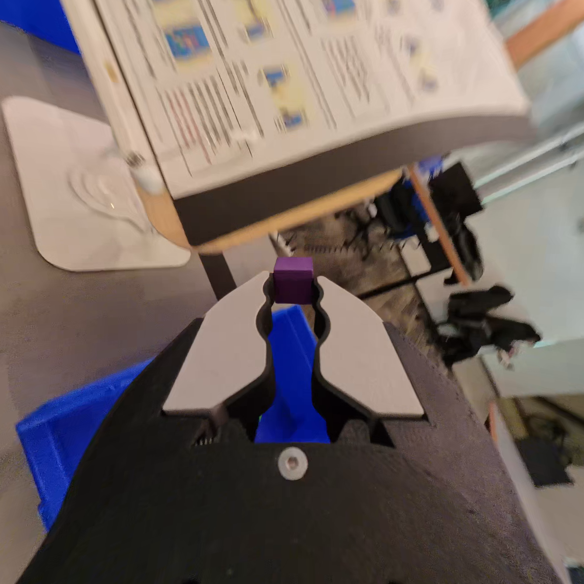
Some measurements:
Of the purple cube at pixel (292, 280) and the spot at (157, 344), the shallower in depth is the purple cube at pixel (292, 280).
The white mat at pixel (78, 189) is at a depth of 0.30 metres.
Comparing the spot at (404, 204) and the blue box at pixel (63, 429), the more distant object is the spot at (404, 204).
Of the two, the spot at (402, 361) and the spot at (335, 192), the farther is the spot at (335, 192).
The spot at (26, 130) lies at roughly 0.28 metres from the camera.
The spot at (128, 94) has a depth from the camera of 0.20 metres.
